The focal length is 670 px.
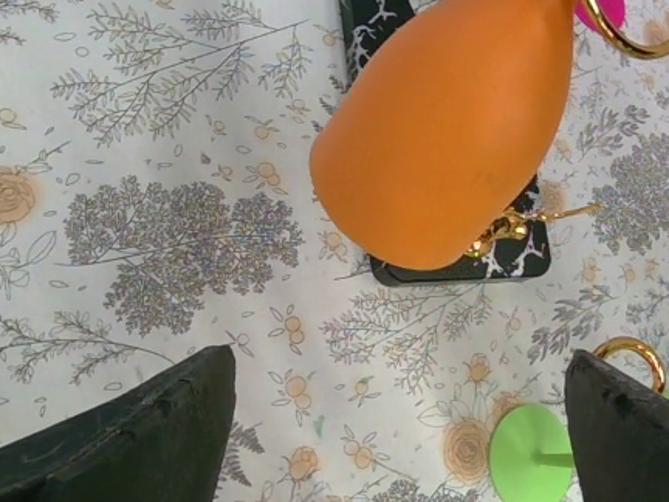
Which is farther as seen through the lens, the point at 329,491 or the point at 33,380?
the point at 329,491

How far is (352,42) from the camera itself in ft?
1.483

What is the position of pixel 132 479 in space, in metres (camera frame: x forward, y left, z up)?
(0.097, 0.029, -0.033)

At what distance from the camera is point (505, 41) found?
21.2cm

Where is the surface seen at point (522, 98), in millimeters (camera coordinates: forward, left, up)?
(217, -63, 50)

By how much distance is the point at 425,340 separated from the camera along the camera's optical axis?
1.434 ft

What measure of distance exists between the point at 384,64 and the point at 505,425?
0.295 meters

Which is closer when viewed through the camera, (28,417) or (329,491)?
(28,417)

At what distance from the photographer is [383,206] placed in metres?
0.248

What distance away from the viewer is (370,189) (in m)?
0.248

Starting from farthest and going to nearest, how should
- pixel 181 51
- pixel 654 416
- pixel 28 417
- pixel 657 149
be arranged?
pixel 657 149
pixel 181 51
pixel 28 417
pixel 654 416

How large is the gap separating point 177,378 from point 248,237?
11.11 inches

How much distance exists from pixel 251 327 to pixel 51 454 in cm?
30.4

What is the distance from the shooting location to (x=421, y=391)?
1.403 ft

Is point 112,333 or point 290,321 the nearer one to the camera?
point 112,333

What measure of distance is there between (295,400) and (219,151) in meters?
0.154

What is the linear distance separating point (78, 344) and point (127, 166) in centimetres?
10.1

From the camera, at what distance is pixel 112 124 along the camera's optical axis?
1.265 feet

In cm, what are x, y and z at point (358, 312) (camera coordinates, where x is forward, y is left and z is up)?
(42.2, -1.6, -3.9)

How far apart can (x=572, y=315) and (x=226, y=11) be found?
326 mm

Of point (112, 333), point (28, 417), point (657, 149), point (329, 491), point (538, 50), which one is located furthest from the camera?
point (657, 149)

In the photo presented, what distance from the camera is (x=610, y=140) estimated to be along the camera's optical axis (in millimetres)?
559

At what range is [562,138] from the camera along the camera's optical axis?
21.00 inches
